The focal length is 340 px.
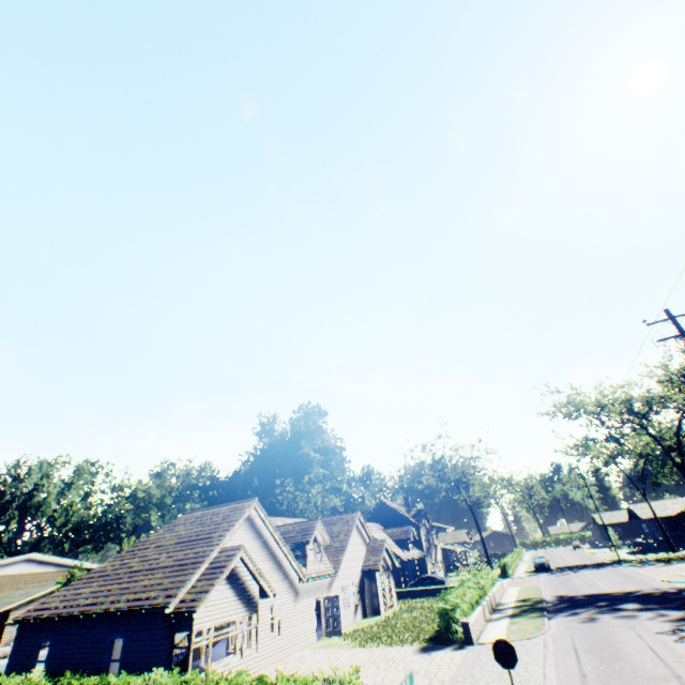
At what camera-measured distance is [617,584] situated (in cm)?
2820

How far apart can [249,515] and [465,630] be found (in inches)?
499

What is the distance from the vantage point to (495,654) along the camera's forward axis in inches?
303

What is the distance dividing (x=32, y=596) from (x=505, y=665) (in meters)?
51.0

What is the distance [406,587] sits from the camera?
3928cm

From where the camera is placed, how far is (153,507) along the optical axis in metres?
64.5

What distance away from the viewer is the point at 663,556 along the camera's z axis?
44.9 m

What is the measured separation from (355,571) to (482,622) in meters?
11.6

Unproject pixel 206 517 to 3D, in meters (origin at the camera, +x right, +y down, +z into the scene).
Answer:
(-8.09, 10.37, 20.30)

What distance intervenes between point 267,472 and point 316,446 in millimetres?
12588

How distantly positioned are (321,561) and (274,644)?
7.04 metres

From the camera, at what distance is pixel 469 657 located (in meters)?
15.1

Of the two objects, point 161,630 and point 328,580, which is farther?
point 328,580

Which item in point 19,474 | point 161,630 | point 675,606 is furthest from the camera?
point 19,474

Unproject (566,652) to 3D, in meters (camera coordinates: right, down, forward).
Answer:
(9.29, 12.84, 14.19)

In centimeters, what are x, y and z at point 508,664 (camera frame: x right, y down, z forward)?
(364, 703, 749)

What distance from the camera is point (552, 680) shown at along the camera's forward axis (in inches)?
461

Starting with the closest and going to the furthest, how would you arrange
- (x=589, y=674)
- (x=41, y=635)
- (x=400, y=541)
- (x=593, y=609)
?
(x=589, y=674) < (x=41, y=635) < (x=593, y=609) < (x=400, y=541)

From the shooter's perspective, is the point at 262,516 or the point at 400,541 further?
the point at 400,541

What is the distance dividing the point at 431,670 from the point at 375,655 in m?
4.26

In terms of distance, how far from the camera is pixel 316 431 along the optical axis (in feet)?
258

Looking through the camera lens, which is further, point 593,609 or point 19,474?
point 19,474

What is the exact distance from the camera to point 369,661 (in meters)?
16.3
